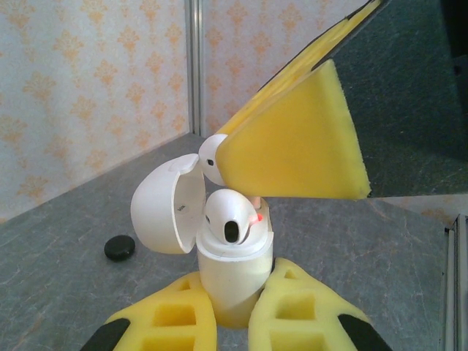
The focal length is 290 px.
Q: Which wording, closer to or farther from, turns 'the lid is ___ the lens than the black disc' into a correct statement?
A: closer to
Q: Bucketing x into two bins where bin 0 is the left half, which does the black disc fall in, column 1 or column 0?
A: column 0
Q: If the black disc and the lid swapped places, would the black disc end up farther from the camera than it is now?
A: no
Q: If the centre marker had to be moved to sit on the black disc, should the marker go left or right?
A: left
